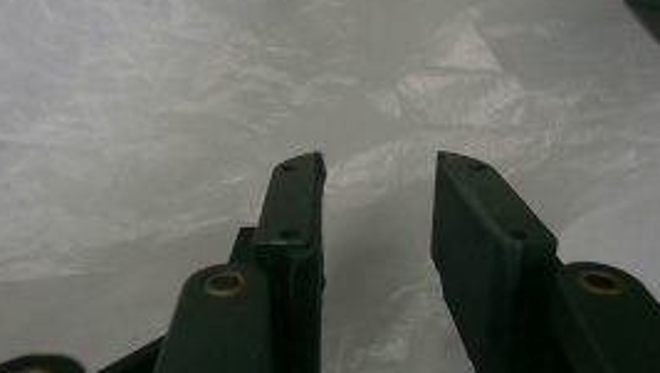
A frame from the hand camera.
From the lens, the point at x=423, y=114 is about 5.4 in away.
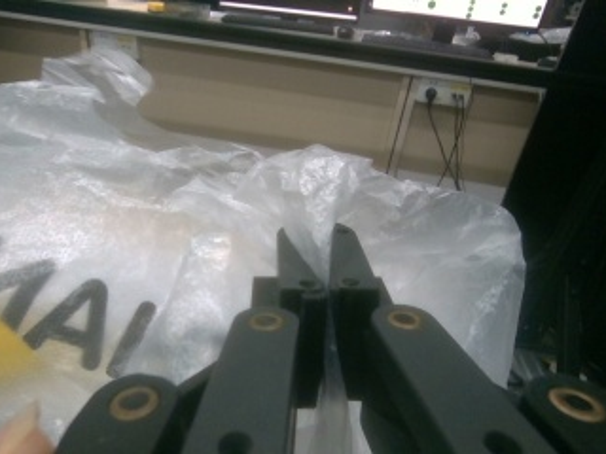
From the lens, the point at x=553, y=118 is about 42.8 in away.
